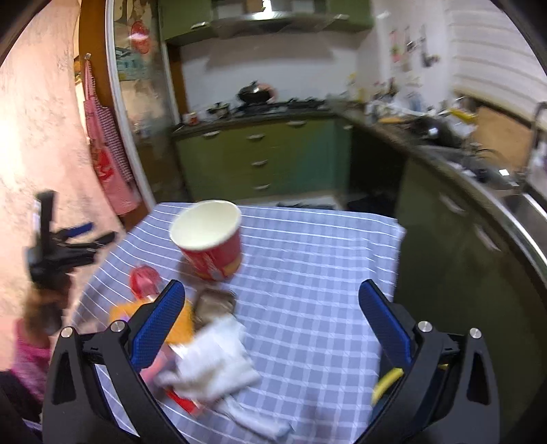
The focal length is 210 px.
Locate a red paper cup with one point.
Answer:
(212, 239)

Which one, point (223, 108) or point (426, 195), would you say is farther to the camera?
point (223, 108)

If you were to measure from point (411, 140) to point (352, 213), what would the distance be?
65.7cm

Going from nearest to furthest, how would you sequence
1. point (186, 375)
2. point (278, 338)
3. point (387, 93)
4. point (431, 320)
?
point (186, 375) → point (278, 338) → point (431, 320) → point (387, 93)

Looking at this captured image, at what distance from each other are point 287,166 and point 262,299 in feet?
4.710

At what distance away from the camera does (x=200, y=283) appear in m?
0.377

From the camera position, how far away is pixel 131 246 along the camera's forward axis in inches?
18.52

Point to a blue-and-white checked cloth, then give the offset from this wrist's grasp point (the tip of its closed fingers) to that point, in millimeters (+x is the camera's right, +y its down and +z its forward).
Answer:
[308,307], offset (59, 99, 188)

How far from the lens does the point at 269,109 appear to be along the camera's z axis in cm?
152.4

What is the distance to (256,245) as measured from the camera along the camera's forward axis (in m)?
0.445

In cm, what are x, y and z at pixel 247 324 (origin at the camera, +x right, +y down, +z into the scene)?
(-3.6, 15.9, 30.3)

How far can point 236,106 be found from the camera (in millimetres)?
1771

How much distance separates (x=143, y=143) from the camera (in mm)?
1061

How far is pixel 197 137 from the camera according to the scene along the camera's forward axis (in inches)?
57.15

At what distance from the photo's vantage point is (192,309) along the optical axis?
0.997 feet

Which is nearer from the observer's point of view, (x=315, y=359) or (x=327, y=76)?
(x=315, y=359)

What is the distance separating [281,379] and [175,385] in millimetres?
139

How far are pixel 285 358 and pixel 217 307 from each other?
0.435ft

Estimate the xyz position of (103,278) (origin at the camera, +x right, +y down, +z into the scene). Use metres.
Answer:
(-0.415, 0.136, 0.384)
